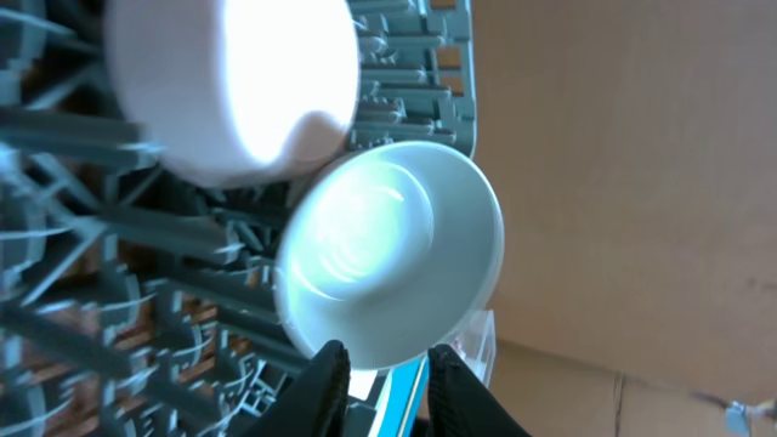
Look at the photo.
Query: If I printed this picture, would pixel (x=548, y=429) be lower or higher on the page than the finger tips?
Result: lower
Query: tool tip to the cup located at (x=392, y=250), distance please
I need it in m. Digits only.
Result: 0.121
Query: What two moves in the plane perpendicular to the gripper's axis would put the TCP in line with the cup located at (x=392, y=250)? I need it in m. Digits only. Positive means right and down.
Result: 0.002, 0.037
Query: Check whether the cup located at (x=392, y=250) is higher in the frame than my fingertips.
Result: yes
